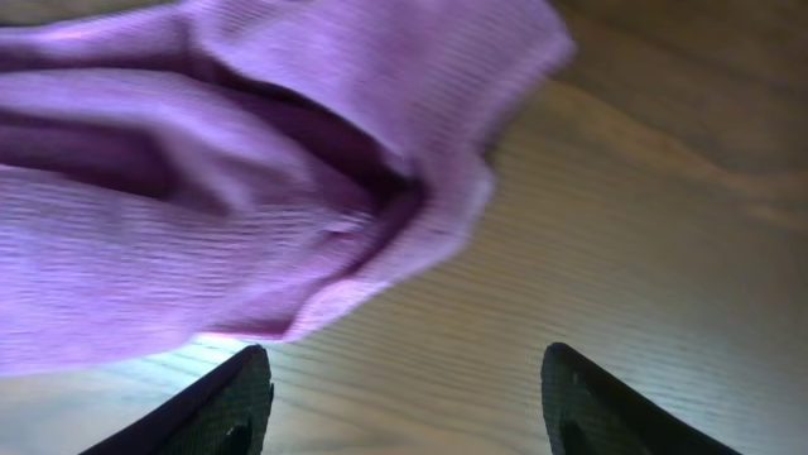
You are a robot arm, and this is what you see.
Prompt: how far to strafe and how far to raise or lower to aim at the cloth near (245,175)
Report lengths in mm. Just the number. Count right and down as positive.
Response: [-53, -29]

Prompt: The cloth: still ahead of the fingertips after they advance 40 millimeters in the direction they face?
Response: yes

